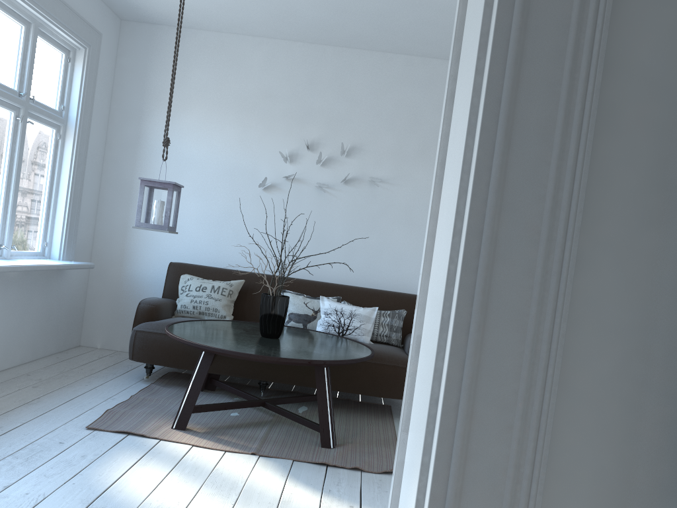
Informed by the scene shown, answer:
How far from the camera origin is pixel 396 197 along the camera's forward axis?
4.94m

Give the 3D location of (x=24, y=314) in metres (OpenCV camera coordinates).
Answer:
(-2.21, 0.35, 4.14)

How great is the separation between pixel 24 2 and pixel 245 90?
179cm

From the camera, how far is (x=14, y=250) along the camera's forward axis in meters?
4.05

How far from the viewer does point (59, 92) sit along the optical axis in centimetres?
432

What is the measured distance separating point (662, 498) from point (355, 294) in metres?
3.77

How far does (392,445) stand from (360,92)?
2.92m

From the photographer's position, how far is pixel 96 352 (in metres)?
4.86

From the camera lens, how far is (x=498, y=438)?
3.04 ft

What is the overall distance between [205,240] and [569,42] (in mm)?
4356

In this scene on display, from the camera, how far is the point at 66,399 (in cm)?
350

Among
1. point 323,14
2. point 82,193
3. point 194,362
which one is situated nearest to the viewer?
point 194,362

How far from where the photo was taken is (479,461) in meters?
0.93

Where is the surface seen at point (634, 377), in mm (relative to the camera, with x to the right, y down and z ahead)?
(489, 186, 970)

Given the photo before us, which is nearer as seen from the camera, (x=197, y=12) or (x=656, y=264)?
(x=656, y=264)

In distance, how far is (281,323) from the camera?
3660mm

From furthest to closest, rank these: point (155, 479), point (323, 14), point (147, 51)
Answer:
point (147, 51) > point (323, 14) > point (155, 479)

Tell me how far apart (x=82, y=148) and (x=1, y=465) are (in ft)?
8.97

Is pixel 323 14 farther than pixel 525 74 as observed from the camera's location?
Yes

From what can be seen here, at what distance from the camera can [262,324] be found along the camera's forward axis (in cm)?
364

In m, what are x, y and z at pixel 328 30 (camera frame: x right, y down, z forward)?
(-0.08, -1.84, 4.61)

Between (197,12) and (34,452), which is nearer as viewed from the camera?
(34,452)

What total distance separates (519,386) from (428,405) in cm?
15
